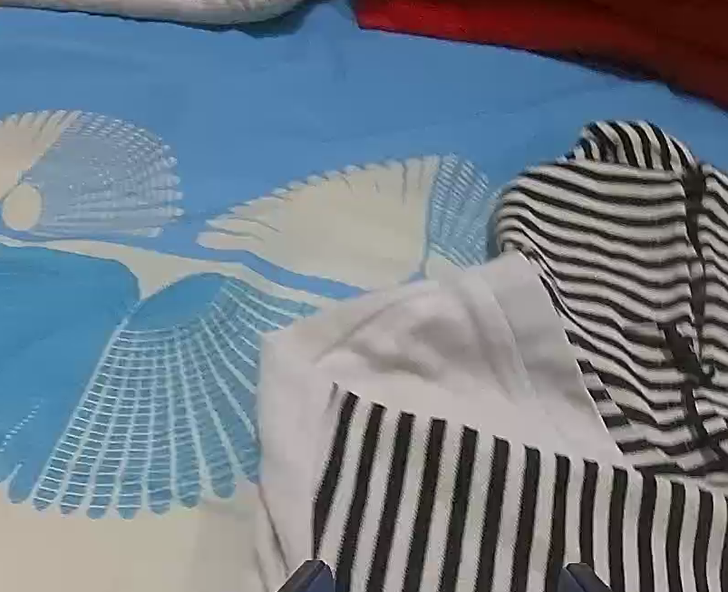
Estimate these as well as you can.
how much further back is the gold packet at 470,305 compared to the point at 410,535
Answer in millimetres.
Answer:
Not in view
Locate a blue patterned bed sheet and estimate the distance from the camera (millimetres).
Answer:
286,81, 574 mm
